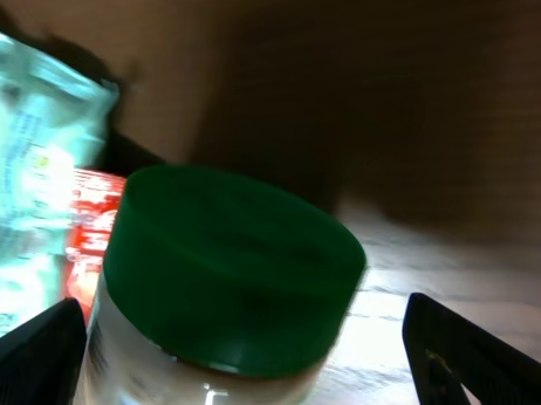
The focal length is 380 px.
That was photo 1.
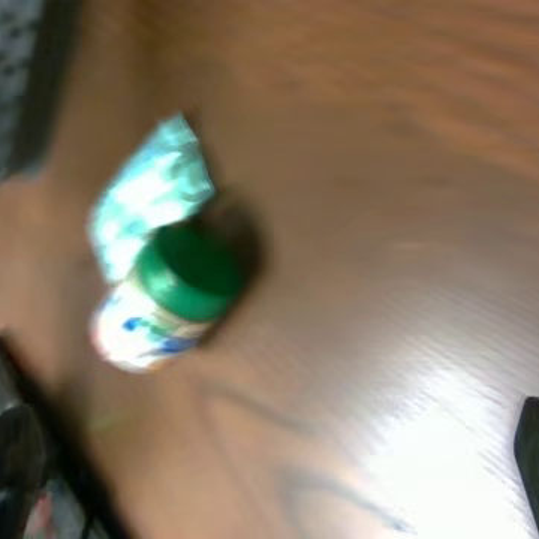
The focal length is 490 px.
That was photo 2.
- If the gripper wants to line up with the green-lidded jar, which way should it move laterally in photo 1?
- Left
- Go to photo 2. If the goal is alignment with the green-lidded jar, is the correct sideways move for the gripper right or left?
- Left
